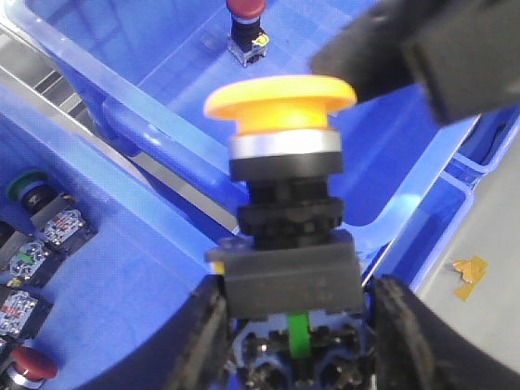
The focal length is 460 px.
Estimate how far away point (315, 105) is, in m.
0.12
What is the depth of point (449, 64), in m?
0.12
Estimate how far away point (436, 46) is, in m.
0.12
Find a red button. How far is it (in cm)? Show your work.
Pixel: (245, 23)
Endpoints: (230, 33), (264, 31)
Size in the image = sqrt((264 - 230)^2 + (33 - 31)^2) = 34 px
True size ≈ 3.8 cm
Depth = focal length * true size / size in the image = 460 * 3.8 / 34 = 51.4 cm
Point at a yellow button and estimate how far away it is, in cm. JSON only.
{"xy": [283, 176], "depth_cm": 11.2}
